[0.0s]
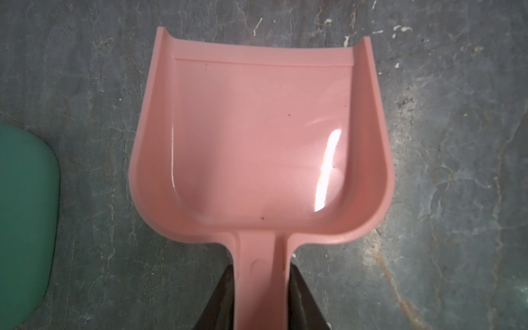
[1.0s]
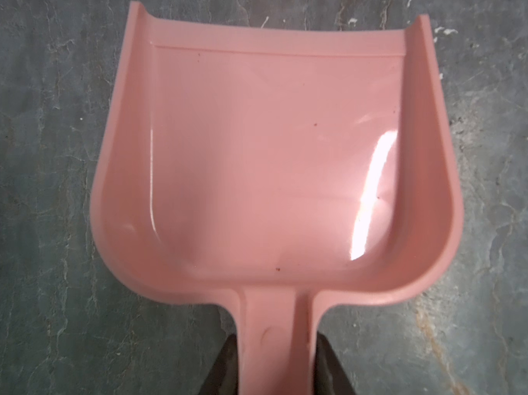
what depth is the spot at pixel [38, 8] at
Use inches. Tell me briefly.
Around 8.3 in.
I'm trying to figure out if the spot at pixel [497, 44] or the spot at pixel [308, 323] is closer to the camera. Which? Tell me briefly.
The spot at pixel [308, 323] is closest.
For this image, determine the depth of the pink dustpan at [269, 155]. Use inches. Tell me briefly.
4.9 in.
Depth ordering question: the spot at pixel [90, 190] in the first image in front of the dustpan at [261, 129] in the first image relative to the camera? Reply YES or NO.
NO
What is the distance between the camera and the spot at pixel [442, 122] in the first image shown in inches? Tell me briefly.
I'd say 5.2 in.
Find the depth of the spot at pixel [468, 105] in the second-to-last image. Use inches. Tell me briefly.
Roughly 5.1 in.
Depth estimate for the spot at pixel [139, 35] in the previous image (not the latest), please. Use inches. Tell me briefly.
About 6.9 in from the camera.
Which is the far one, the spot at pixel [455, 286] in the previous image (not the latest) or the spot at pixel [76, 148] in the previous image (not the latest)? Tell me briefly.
the spot at pixel [76, 148] in the previous image (not the latest)
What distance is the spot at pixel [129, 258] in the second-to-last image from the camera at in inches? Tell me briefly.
It's 6.6 in away.
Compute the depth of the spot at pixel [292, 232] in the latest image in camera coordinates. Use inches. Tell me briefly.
4.7 in from the camera.
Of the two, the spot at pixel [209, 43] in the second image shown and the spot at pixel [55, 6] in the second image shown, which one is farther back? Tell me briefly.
the spot at pixel [55, 6] in the second image shown
